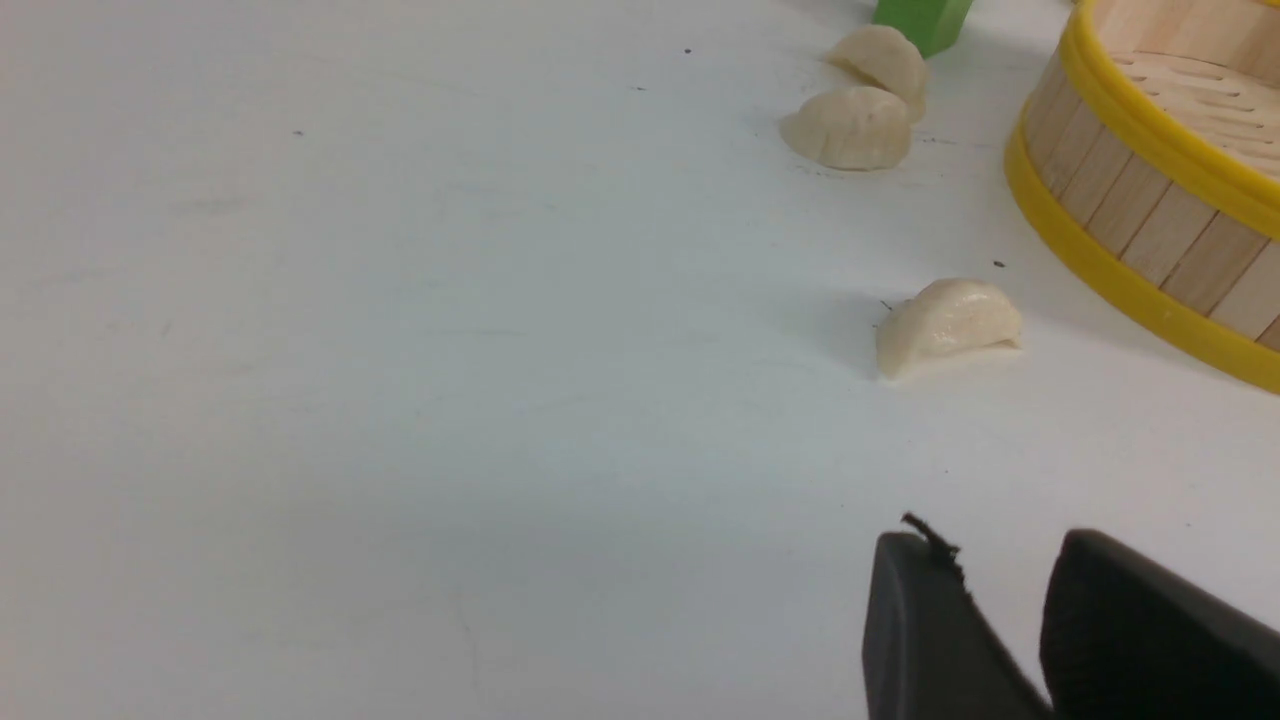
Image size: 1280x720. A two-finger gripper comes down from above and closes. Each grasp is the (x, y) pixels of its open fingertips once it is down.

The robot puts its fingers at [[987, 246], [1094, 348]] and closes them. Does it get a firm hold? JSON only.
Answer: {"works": false, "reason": "misses"}

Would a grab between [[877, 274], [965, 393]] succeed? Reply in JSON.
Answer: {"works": true}

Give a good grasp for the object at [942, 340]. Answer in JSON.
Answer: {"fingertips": [[911, 287], [977, 362]]}

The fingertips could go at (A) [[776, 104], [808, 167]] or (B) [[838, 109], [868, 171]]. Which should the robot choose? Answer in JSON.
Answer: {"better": "B", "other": "slips"}

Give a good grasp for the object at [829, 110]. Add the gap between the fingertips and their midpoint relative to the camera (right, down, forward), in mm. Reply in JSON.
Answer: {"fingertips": [[772, 134], [932, 147]], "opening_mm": 75, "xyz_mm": [90, -100, 391]}

